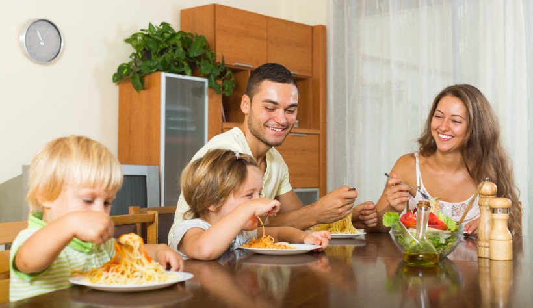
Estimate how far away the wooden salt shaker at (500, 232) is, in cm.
164.0
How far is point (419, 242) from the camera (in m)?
1.493
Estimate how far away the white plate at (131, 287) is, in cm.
111.5
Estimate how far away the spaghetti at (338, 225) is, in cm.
233.6
